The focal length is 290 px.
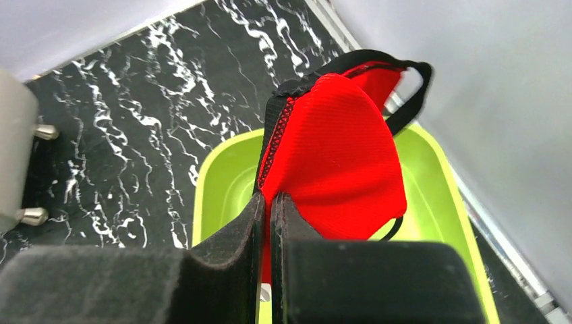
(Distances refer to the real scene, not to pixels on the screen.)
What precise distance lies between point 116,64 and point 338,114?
47.8 cm

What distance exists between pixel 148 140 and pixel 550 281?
0.552 m

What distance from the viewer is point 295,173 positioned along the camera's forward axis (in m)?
0.137

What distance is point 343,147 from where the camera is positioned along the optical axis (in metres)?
0.147

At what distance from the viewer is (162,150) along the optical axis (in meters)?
0.424

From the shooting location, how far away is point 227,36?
48.1 cm

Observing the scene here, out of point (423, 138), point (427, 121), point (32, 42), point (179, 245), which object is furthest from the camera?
point (32, 42)

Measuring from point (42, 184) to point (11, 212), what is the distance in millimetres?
102

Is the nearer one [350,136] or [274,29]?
[350,136]

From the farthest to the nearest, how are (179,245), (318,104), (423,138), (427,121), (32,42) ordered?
(32,42) > (427,121) > (179,245) > (423,138) > (318,104)

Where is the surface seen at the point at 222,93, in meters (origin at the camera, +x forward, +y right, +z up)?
(0.448, -0.098, 0.110)

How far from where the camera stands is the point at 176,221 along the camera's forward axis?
1.280 ft

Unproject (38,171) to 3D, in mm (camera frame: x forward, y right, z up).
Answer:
(426, -364, -9)

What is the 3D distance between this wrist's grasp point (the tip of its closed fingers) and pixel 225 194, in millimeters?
227

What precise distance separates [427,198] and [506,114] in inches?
4.69

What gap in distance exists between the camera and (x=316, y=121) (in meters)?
0.135

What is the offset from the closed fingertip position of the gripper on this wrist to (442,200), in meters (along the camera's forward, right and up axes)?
(0.168, 0.178, -0.021)

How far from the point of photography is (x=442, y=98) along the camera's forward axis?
1.245 feet

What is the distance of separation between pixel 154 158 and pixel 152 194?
53 millimetres

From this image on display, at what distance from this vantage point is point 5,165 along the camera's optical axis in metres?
0.325

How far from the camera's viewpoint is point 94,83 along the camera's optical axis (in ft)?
1.538

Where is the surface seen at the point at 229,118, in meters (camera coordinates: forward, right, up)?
(0.434, -0.085, 0.069)

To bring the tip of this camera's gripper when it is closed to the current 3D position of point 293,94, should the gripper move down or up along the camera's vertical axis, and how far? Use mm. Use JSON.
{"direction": "up", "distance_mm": 50}

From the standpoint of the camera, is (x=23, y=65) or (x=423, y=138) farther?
(x=23, y=65)

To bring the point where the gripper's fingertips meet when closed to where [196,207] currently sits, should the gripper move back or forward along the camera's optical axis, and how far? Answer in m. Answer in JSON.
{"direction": "forward", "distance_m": 0.162}

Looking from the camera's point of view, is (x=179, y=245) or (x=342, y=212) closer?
(x=342, y=212)

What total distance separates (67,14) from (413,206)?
22.75 inches
